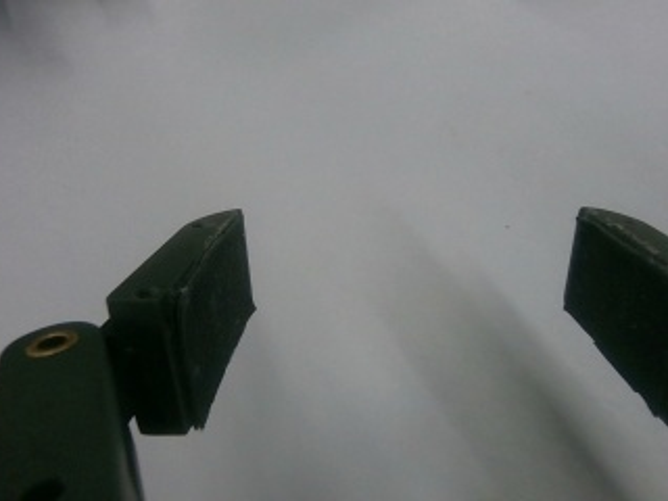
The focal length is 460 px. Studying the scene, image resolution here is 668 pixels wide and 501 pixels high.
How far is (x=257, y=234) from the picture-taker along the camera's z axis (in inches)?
6.87

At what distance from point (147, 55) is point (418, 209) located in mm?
186

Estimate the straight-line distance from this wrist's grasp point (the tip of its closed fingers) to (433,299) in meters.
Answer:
0.034

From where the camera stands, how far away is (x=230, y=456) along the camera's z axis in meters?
0.137

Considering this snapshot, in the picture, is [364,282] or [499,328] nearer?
[499,328]

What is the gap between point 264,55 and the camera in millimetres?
226

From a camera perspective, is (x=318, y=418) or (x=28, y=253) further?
(x=28, y=253)

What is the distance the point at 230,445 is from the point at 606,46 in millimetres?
197

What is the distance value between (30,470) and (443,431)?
98 mm

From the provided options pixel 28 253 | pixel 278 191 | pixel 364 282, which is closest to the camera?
pixel 364 282

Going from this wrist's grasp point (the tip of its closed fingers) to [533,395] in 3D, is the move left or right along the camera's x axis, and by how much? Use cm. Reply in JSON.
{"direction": "right", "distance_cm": 3.5}

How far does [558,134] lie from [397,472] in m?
0.125

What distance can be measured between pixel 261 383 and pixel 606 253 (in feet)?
0.347

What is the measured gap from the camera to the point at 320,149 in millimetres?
186

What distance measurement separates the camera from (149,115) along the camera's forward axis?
22.8 centimetres

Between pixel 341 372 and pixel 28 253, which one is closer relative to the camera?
pixel 341 372

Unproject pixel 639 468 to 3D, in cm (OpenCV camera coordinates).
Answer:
(7.4, 5.3, 10.3)

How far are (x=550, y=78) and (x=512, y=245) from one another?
0.076 metres

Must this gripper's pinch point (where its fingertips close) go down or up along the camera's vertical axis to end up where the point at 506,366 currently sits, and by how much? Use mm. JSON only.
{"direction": "down", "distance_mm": 26}

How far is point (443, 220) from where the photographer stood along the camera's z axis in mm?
154

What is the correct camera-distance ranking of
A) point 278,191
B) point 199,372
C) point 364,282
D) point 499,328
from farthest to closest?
point 278,191, point 364,282, point 499,328, point 199,372

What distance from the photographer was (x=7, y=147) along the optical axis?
0.820 ft

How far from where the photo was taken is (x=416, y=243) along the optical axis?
0.153m

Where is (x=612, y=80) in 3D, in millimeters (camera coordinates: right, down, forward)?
(104, -64, 160)

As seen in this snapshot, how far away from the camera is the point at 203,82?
0.229m

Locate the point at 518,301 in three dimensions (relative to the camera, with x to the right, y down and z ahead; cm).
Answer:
(5.6, 1.5, 13.2)

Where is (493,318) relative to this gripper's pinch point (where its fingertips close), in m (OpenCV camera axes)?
(0.028, 0.014, 0.021)
